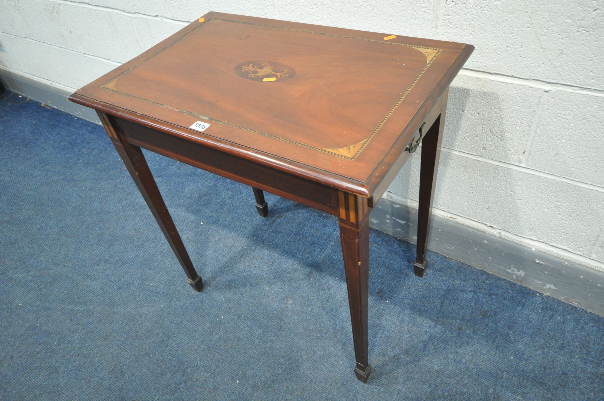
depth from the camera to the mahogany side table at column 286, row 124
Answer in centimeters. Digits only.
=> 117.3
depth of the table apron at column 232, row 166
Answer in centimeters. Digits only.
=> 123.2
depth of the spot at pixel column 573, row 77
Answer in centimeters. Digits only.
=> 132.4
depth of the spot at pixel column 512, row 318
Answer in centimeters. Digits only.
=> 164.6
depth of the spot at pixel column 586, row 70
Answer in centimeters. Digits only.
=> 130.3
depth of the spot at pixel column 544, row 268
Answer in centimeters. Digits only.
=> 166.9
